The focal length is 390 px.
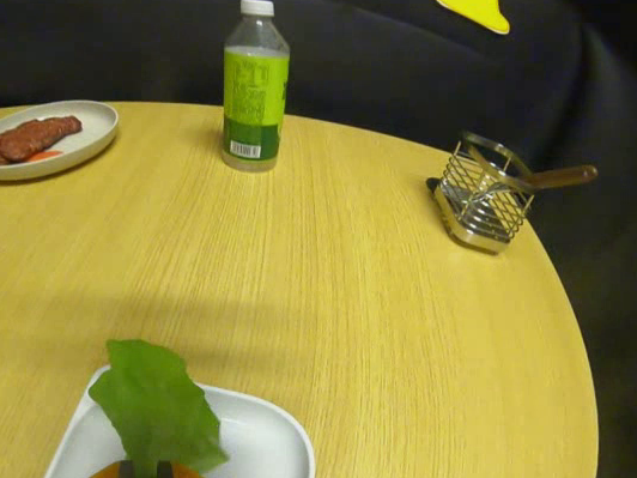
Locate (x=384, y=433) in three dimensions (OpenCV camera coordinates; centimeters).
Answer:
(5.1, 12.8, 21.4)

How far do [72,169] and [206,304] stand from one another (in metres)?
0.261

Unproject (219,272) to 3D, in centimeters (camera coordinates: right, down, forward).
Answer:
(-7.3, 2.9, 28.4)

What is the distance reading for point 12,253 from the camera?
252mm

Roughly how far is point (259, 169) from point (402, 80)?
1.286 ft

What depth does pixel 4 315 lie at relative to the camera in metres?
0.204

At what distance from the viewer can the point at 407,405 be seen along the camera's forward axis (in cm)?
23.4

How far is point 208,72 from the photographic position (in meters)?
0.572

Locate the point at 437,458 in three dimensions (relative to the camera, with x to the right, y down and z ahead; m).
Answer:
(0.092, 0.145, 0.209)

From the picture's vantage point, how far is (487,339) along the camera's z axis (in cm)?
30.2

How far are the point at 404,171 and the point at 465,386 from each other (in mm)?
315

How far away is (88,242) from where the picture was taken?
281 mm

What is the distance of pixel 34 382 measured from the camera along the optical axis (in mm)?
174

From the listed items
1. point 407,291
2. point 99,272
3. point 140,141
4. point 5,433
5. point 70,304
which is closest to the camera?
point 5,433

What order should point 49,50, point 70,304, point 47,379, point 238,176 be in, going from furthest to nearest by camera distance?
point 49,50 > point 238,176 > point 70,304 > point 47,379

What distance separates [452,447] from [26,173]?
1.530ft

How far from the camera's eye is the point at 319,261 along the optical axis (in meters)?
0.319

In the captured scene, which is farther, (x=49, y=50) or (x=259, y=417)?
(x=49, y=50)

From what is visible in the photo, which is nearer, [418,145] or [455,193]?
[455,193]

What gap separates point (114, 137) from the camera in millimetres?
440

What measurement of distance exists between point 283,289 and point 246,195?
132mm

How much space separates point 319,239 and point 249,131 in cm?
14.0

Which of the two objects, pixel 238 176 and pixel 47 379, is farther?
pixel 238 176
